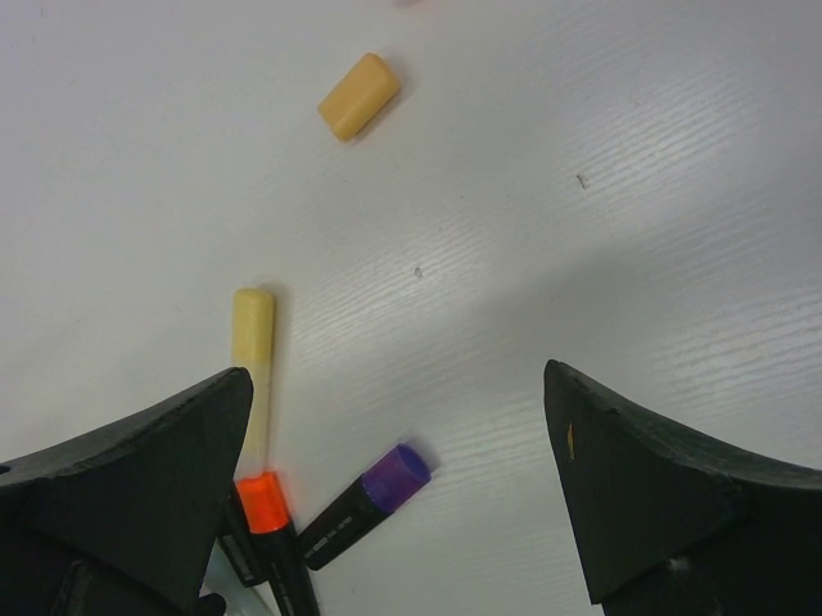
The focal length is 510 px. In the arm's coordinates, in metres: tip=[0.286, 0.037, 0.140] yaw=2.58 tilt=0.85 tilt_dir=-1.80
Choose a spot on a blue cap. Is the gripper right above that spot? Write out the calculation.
Blue cap: at (401, 471)
Spot straight below the gripper: (487, 330)
Offset right in the image ≈ -0.043 m
Offset up in the image ≈ -0.076 m
Image right, in the arm's axes = (cos(yaw), sin(yaw)) = (cos(2.58), sin(2.58)) = (-0.846, 0.533)
Image up, in the arm's axes = (-sin(yaw), cos(yaw)) = (-0.533, -0.846)
Move = offset right × image right + offset up × image up = -0.043 × (-0.846, 0.533) + (-0.076) × (-0.533, -0.846) = (0.077, 0.041) m
Goal = tip + move = (0.286, 0.037) + (0.077, 0.041) = (0.363, 0.078) m
Length of the move = √(0.077² + 0.041²) = 0.087 m
Lined up (within 0.02 m)? 0.087 ≥ 0.02, so no
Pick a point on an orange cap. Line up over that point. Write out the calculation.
Orange cap: at (261, 493)
Spot straight below the gripper: (487, 330)
Offset right in the image ≈ -0.138 m
Offset up in the image ≈ -0.103 m
Image right, in the arm's axes = (cos(yaw), sin(yaw)) = (cos(2.58), sin(2.58)) = (-0.846, 0.533)
Image up, in the arm's axes = (-sin(yaw), cos(yaw)) = (-0.533, -0.846)
Move = offset right × image right + offset up × image up = -0.138 × (-0.846, 0.533) + (-0.103) × (-0.533, -0.846) = (0.172, 0.014) m
Goal = tip + move = (0.286, 0.037) + (0.172, 0.014) = (0.458, 0.051) m
Length of the move = √(0.172² + 0.014²) = 0.173 m
Lined up already (within 0.02 m)? 0.173 ≥ 0.02, so no
